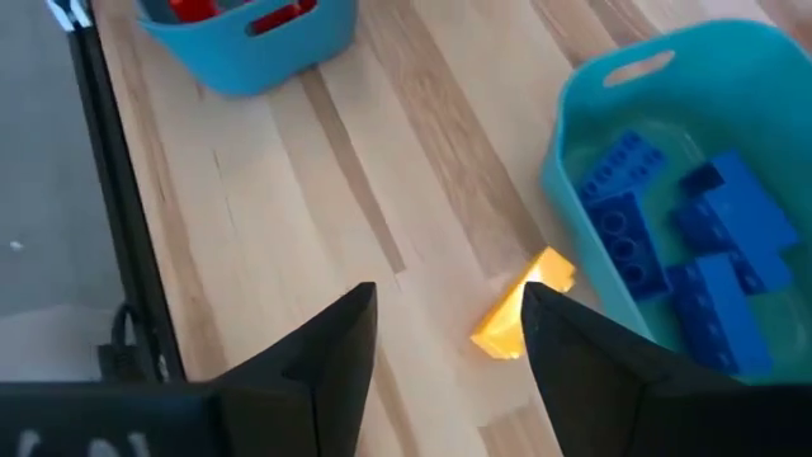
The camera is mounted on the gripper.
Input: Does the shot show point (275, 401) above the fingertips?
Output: no
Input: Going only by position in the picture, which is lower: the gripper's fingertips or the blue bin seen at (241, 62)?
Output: the gripper's fingertips
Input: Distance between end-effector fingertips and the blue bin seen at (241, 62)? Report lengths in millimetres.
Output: 228 mm
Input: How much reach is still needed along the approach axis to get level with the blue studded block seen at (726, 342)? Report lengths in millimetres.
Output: 83 mm
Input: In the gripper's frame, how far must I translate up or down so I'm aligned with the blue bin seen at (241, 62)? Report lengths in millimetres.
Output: 65 mm up
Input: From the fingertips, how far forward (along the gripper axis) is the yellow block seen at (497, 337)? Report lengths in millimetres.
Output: 91 mm
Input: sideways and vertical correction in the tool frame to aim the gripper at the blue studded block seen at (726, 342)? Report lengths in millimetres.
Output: 154 mm right; 73 mm down
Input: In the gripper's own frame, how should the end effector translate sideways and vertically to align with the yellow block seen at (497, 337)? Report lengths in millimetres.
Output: 36 mm right; 76 mm down
